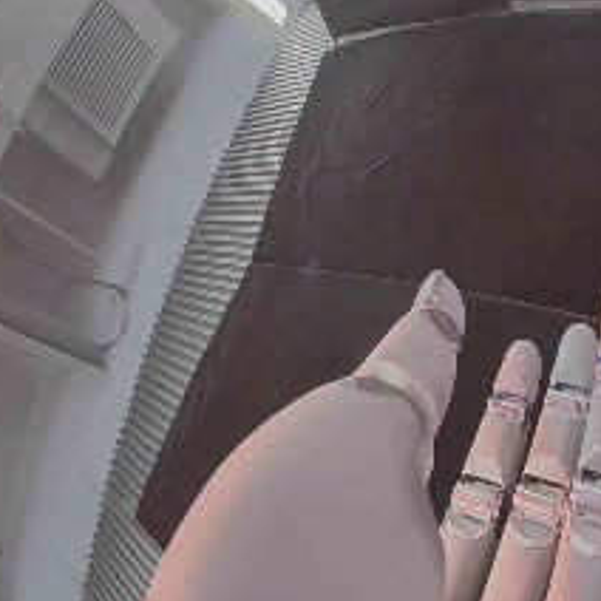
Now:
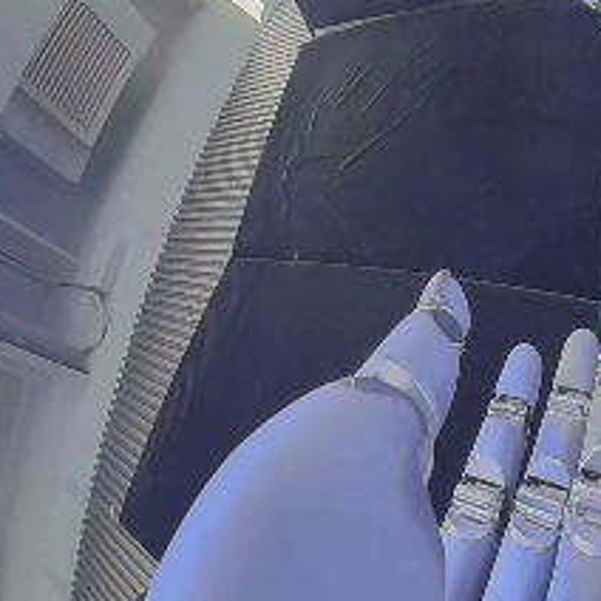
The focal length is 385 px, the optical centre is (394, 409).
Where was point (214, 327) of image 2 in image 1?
[232, 330]
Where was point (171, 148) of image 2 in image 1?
[193, 150]
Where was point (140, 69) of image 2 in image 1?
[163, 70]
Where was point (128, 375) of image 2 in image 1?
[147, 373]
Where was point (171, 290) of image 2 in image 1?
[190, 291]
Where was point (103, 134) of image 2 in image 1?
[126, 133]
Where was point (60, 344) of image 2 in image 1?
[80, 339]
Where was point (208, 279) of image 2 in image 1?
[227, 282]
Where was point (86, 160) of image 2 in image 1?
[109, 157]
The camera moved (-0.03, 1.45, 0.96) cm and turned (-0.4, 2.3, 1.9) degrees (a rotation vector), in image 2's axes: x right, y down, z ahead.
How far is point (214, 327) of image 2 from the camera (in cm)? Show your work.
In image 1: (232, 330)
Lens distortion: too large to triangulate
Depth ~ 101.6 cm
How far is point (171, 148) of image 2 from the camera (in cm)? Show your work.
In image 1: (193, 150)
Lens distortion: too large to triangulate
Depth ~ 142.1 cm
